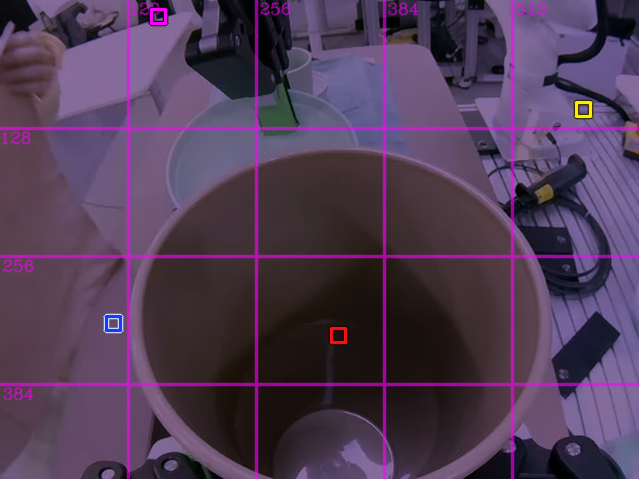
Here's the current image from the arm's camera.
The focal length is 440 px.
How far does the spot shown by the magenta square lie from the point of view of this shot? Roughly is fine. Roughly 338 centimetres.
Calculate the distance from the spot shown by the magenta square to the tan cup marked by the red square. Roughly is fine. Roughly 407 centimetres.
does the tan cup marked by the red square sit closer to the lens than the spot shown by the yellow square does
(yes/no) Yes.
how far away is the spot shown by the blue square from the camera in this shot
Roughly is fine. Roughly 54 centimetres.
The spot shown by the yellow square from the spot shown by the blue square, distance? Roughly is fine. Roughly 114 centimetres.
